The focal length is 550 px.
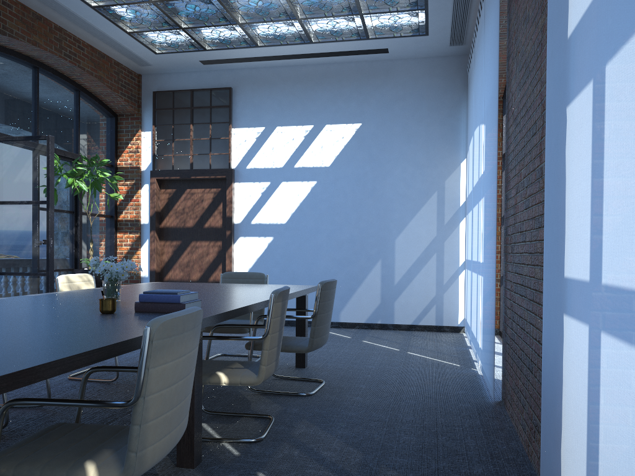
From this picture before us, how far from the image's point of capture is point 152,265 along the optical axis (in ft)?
29.0

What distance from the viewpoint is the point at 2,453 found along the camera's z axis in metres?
2.01

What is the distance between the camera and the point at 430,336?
7.60 metres

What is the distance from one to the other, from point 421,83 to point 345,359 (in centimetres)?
439

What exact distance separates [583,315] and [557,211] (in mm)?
533

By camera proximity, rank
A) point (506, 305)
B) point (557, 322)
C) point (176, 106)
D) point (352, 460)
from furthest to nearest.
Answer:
point (176, 106) > point (506, 305) > point (352, 460) > point (557, 322)

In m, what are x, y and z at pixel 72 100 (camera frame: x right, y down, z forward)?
(-3.55, -2.32, 7.97)

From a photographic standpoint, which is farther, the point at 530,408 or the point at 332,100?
the point at 332,100

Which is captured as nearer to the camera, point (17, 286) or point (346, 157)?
point (17, 286)

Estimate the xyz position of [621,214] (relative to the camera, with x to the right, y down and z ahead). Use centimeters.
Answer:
(78, -12, 140)

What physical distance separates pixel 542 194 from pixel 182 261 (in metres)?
6.95

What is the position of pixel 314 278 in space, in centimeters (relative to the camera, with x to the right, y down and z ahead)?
(-4, 29, 839)

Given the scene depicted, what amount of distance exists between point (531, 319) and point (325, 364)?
9.38 ft

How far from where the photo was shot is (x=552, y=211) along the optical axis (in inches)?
87.2

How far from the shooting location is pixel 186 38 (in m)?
7.40

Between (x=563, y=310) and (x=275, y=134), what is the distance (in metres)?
7.00

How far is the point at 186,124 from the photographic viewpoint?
871 cm

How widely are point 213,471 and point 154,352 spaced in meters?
1.28

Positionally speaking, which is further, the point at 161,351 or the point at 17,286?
the point at 17,286

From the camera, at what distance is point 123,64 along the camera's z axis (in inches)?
331

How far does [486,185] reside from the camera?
194 inches

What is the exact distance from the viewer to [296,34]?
7.24m

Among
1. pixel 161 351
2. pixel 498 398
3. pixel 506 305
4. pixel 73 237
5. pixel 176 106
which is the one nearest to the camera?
pixel 161 351
